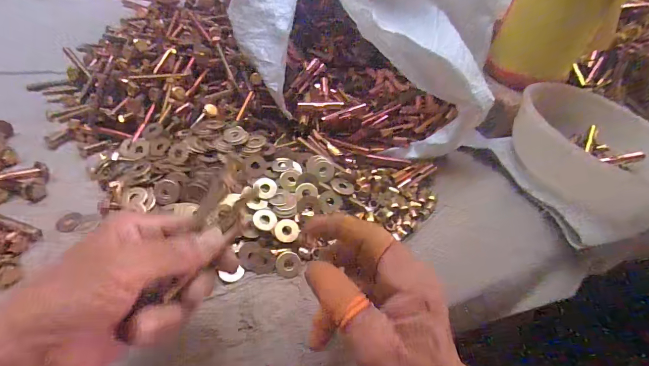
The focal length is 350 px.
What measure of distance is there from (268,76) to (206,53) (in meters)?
0.10

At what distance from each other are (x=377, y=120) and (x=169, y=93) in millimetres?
220

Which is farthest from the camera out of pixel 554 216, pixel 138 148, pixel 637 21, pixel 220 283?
pixel 637 21

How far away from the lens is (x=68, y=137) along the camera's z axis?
0.38 meters

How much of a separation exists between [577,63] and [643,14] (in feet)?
0.31

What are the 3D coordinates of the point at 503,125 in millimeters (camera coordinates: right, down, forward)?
(193, -62, 376)

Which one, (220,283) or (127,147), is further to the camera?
(127,147)

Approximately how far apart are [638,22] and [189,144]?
21.30 inches

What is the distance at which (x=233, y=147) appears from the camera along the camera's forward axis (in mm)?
328

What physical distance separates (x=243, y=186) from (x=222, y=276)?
3.16 inches

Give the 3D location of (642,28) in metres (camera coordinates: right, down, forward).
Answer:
(0.385, -0.187, 0.423)

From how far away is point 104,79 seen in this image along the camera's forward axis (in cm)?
36.5

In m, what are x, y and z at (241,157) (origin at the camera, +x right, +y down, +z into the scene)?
(-0.077, -0.024, 0.326)

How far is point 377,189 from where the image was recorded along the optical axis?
0.35 m

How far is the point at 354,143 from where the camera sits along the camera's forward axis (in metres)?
0.37

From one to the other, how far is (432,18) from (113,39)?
13.31 inches

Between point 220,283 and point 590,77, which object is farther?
point 590,77

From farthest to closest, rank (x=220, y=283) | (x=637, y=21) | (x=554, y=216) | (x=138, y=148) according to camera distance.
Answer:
(x=637, y=21), (x=138, y=148), (x=554, y=216), (x=220, y=283)

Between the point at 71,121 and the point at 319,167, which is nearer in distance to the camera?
the point at 319,167

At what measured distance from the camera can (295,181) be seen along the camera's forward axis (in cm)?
32.8

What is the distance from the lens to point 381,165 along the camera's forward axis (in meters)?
0.37

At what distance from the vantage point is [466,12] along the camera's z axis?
1.264 ft

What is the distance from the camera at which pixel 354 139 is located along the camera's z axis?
366mm
